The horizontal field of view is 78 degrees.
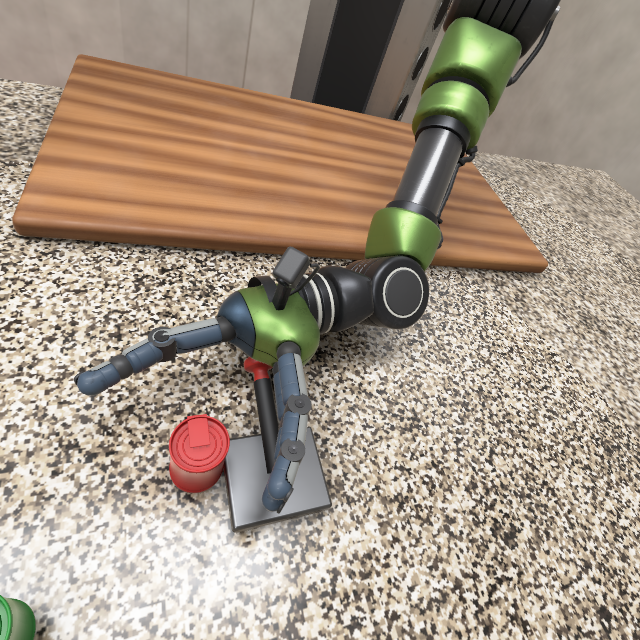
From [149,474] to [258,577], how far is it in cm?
11.1

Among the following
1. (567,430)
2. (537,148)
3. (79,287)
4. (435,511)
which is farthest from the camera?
(537,148)

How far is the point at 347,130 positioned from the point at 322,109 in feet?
0.247

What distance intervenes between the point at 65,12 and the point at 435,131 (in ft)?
7.197

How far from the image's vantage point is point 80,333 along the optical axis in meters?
0.361

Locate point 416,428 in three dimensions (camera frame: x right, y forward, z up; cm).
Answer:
(9.7, 39.8, -10.9)

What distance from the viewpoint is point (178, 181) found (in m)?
0.498

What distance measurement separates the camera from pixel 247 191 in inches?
20.70

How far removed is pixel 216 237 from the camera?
458mm

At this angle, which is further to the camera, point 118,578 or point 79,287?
point 79,287

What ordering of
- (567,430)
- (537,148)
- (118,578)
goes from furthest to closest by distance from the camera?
(537,148), (567,430), (118,578)

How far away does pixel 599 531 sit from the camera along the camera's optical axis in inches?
15.10

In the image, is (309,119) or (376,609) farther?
(309,119)

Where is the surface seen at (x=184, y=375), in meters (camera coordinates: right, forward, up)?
(-0.125, 0.364, -0.051)

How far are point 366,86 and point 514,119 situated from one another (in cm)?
181.9

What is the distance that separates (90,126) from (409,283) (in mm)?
466

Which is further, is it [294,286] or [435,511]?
[435,511]

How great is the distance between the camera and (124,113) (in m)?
0.560

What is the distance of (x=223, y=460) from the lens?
0.943 feet

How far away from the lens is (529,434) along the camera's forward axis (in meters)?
0.434

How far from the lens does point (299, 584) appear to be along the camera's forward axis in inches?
11.32

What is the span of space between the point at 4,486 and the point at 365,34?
901mm

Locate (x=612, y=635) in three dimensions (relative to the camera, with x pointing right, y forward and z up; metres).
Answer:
(0.241, 0.326, -0.260)
